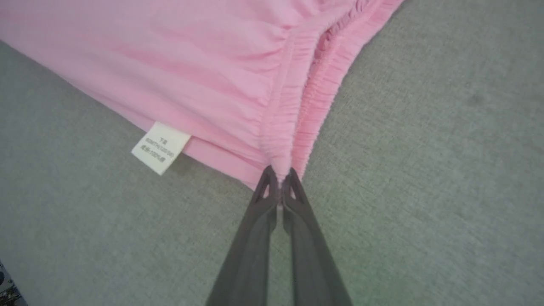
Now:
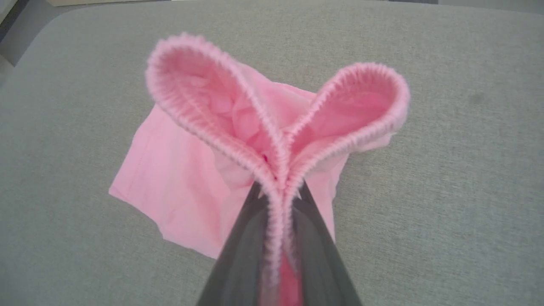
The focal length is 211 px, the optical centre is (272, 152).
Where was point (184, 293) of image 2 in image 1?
[110, 227]
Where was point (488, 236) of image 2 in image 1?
out of view
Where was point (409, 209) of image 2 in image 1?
[507, 224]
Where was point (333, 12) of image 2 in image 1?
out of view
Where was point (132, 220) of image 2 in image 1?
[80, 102]
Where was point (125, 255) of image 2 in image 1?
[53, 146]
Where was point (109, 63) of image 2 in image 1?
out of view
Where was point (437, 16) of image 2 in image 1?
out of view
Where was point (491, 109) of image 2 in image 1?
out of view
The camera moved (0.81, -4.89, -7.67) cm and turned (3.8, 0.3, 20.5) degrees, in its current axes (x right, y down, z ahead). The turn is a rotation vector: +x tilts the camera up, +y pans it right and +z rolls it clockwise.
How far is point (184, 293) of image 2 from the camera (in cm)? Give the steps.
Same point in image 1: (110, 227)
Lens distortion: small
Corrected for the turn = (110, 227) rotated by (-3.8, -0.3, -20.5) degrees = (143, 298)
Disparity in x = 143 - 184 = -41 px
Pixels from centre = 143 - 272 = -129 px
Depth = (focal length * move right - pixels from centre * move ahead) / disparity = (211 * 0.81 - (-129) * (-7.67)) / (-41) = (170.91 - 989.43) / (-41) = -818.52 / (-41) = 20.0 cm
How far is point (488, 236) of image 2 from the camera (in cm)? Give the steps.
Same point in image 1: out of view, so can't triangulate
Depth by eye ≈ 16.1 cm
